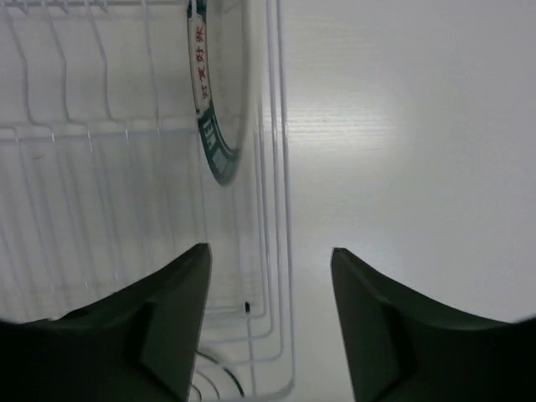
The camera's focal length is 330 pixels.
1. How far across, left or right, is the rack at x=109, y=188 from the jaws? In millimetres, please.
156mm left, more or less.
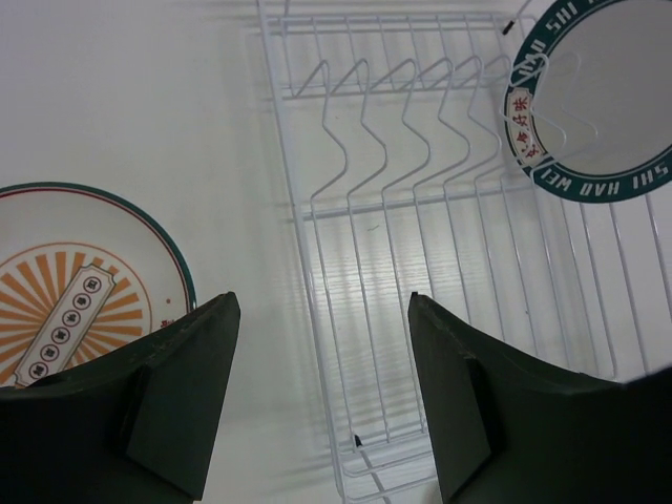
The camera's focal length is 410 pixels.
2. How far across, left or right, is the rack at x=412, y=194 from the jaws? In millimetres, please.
75mm right, more or less.
